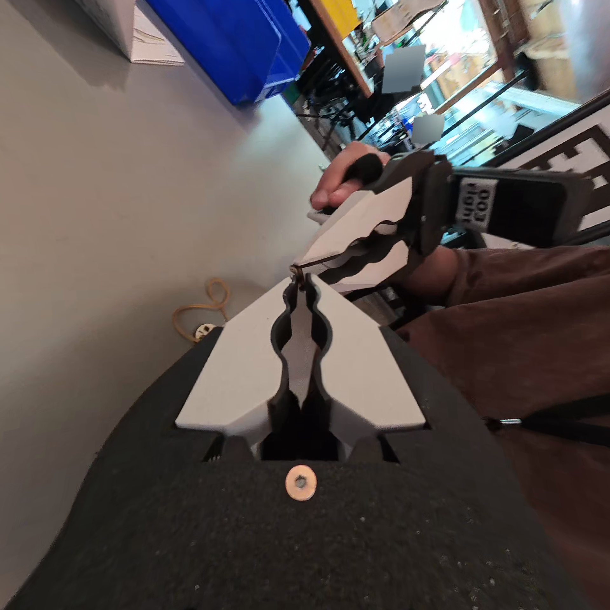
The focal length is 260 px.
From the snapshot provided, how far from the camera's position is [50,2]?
0.206 meters

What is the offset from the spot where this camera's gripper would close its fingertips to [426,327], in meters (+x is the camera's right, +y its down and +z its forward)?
(0.174, 0.046, 0.213)

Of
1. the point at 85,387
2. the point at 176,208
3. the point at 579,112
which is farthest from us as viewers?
the point at 579,112

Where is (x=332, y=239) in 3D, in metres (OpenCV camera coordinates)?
(0.016, -0.039, 0.152)

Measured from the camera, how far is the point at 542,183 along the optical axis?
0.157 meters

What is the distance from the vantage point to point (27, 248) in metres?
0.134

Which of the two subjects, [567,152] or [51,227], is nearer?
[51,227]

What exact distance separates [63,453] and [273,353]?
0.373 ft

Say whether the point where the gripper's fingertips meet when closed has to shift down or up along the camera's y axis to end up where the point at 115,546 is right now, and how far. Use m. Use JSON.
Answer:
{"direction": "down", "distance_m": 0.054}

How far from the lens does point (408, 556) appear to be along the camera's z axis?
41 mm

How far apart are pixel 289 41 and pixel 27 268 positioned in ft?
1.829

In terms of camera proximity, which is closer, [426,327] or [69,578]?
[69,578]

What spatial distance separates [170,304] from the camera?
0.586 ft

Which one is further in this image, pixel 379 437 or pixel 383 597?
pixel 379 437

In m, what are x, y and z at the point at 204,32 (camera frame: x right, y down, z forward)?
(-0.125, -0.337, 0.317)

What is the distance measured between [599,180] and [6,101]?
2.429ft

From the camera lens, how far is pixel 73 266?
0.146 metres

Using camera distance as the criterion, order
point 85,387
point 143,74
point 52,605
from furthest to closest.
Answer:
point 143,74, point 85,387, point 52,605

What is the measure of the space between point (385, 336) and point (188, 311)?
148mm

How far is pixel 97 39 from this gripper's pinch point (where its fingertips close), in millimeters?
297

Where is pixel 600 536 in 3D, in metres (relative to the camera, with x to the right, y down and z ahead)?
(0.211, 0.165, 0.182)

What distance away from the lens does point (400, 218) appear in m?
0.182

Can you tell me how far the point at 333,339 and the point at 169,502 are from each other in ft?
0.199

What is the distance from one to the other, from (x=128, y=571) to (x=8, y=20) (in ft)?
1.063

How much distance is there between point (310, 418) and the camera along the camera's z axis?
23.0 cm

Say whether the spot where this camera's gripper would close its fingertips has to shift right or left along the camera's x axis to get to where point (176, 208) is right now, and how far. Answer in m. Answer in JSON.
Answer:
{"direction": "left", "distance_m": 0.109}

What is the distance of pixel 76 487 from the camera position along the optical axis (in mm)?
113
